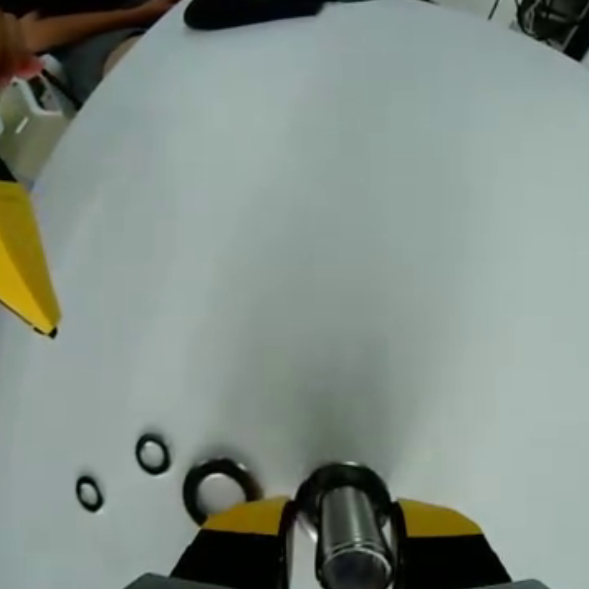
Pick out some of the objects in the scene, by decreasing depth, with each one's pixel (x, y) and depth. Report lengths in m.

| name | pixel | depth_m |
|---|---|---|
| black ring | [227, 467] | 0.134 |
| black ring | [325, 478] | 0.125 |

